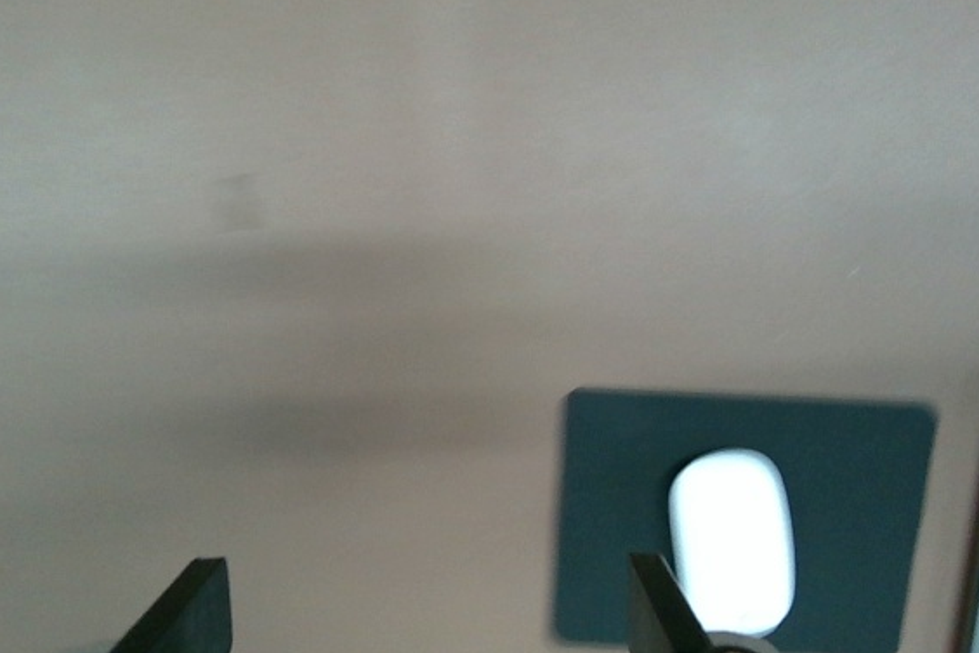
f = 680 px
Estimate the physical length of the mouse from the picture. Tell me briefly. Maybe 0.107 metres.
